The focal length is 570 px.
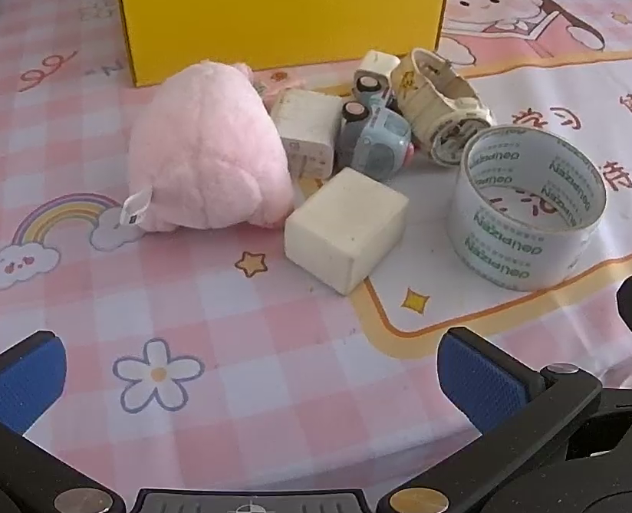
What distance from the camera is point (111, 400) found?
0.777 feet

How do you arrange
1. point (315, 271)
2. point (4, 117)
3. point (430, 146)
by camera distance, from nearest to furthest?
point (315, 271) → point (430, 146) → point (4, 117)

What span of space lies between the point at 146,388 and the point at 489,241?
0.578 ft

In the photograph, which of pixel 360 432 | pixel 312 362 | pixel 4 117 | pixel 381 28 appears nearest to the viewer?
pixel 360 432

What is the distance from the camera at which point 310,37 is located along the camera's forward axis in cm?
38.4

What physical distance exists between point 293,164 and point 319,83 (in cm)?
9.4

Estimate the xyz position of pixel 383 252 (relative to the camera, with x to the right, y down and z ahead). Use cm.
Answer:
(3.5, -0.2, 29.1)

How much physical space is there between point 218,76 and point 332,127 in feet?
0.26

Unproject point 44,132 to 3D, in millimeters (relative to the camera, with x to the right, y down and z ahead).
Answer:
(-184, -82, 350)

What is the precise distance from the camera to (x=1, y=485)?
62mm

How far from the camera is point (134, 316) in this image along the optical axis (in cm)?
26.6

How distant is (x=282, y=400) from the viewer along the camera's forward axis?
0.802 ft

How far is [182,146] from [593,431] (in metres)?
0.21

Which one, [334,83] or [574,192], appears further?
[334,83]

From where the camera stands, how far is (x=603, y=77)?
435 mm

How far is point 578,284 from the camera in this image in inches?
11.46

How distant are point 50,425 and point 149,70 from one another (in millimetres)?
254

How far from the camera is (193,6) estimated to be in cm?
34.0

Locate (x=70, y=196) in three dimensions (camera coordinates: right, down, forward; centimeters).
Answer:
(-14.4, -3.3, 31.3)

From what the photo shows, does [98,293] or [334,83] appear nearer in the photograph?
[98,293]

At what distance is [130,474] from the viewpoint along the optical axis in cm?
21.6

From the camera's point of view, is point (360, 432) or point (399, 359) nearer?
point (360, 432)

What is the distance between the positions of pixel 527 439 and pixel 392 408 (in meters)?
0.17
